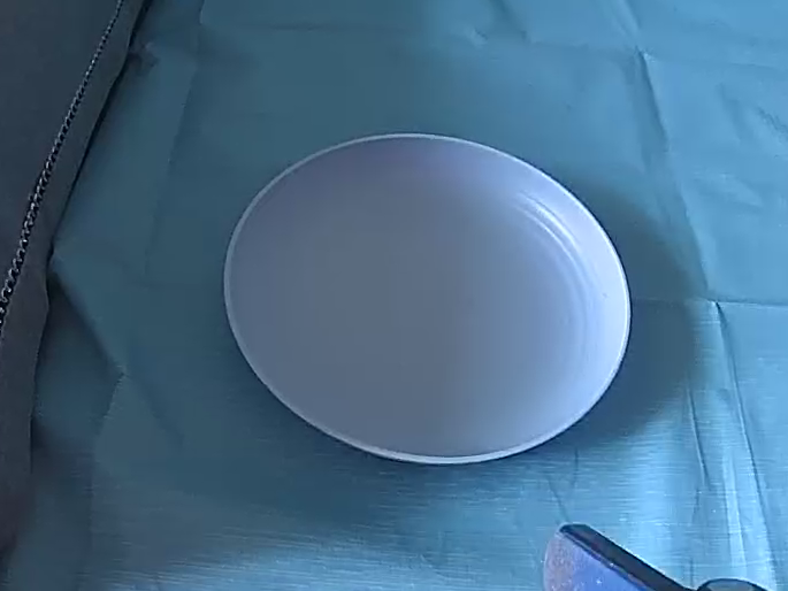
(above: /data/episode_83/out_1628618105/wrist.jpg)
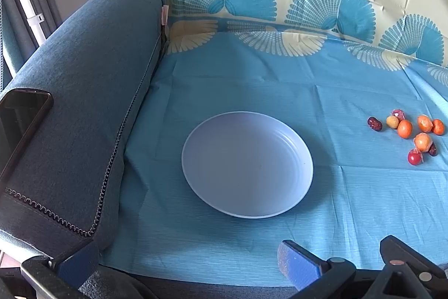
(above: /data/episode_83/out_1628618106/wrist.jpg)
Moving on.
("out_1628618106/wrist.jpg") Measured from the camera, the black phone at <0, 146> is 25.0 centimeters away.
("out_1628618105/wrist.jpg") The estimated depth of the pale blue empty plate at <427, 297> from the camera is 42.2 centimeters.
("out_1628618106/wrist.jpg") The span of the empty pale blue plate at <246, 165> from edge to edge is 19.8 centimeters.
